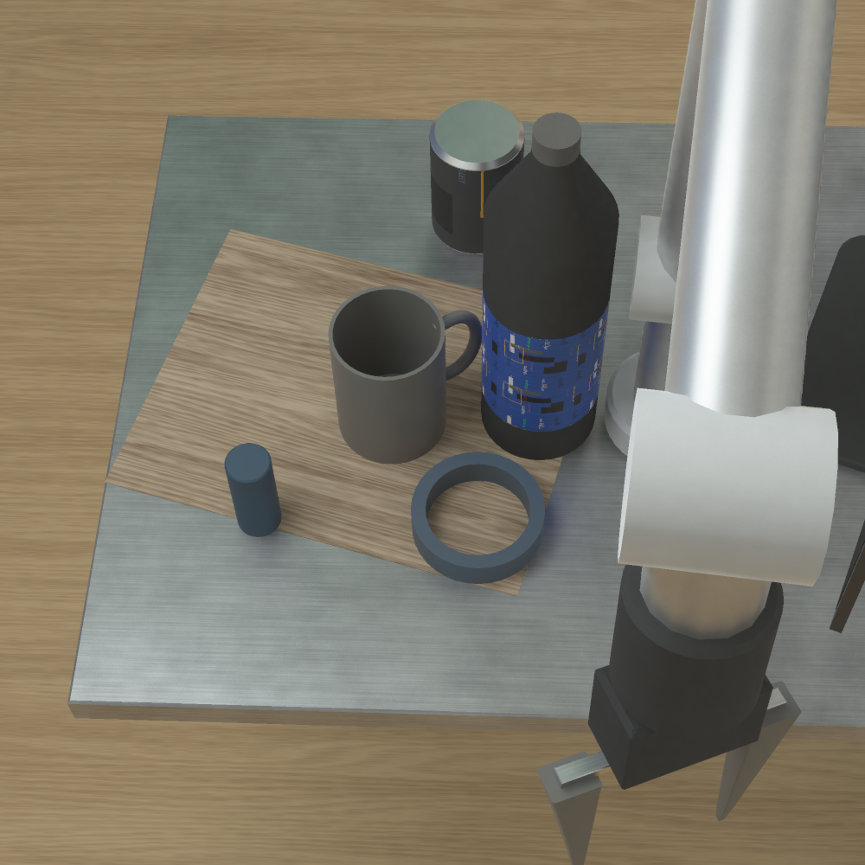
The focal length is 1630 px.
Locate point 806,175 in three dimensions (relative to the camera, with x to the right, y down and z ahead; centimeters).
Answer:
(15.2, -10.5, 66.4)

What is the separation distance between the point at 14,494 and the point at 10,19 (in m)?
0.85

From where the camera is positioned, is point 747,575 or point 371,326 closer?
point 747,575

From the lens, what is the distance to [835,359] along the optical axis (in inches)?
49.79

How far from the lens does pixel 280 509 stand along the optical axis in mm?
1200

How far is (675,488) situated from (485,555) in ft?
1.79

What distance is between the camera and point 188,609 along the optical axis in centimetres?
116.9

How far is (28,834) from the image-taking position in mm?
1795

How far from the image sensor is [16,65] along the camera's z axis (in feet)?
7.99

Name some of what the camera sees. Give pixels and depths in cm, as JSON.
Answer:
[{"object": "bottle", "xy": [546, 295], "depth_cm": 105.9}]

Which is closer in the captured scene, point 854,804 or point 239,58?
point 854,804

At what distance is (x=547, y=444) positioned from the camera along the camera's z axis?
3.976ft

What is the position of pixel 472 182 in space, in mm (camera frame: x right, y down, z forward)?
(31, -194, 1260)

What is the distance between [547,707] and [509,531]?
140mm

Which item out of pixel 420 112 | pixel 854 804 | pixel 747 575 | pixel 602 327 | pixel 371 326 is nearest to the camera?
pixel 747 575

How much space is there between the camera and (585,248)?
3.390 ft

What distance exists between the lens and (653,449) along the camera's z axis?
625mm

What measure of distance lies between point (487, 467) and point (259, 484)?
175mm
